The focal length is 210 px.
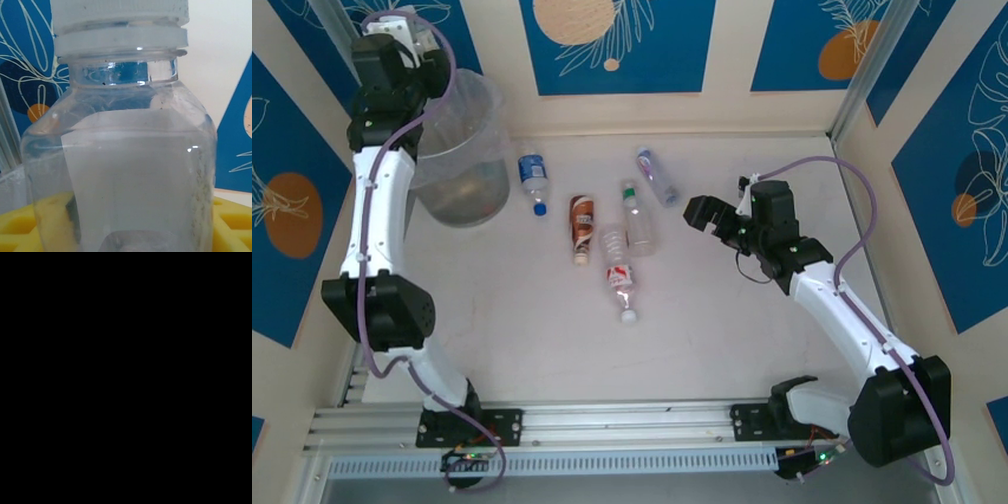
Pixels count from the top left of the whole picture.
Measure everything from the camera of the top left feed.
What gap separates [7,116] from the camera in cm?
38.8

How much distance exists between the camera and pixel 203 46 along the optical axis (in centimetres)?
27.0

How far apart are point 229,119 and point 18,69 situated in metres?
0.35

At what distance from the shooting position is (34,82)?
341 millimetres

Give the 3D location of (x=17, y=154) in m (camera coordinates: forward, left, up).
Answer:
(0.446, 0.234, -0.060)

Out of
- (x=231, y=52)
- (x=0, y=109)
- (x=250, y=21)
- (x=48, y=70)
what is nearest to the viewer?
(x=250, y=21)

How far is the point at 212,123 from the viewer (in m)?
0.34

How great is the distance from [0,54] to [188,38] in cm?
27.9

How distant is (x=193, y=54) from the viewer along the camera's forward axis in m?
0.28

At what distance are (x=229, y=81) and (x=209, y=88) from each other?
2.8 cm

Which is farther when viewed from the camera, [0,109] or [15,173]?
[0,109]

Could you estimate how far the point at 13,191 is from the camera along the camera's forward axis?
27.1cm

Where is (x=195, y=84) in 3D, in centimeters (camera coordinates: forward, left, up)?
(30.5, -10.4, 6.2)

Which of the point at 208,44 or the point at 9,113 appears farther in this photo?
the point at 9,113

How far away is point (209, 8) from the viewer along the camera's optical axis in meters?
0.24

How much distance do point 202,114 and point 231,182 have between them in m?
0.20

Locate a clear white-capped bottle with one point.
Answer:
(130,158)

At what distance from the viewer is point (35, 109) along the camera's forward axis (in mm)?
379
